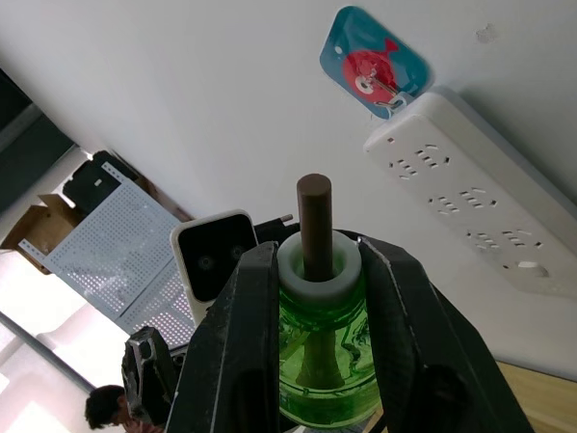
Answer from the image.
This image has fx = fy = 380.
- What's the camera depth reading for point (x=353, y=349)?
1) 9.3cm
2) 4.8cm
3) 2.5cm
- 1
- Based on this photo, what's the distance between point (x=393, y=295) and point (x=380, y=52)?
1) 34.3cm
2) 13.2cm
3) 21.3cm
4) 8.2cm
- 3
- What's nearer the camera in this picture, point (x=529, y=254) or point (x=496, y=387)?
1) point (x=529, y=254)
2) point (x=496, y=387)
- 2
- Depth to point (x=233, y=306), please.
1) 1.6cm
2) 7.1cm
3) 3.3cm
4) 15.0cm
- 2
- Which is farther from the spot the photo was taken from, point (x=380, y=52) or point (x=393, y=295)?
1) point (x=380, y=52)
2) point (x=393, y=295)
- 1
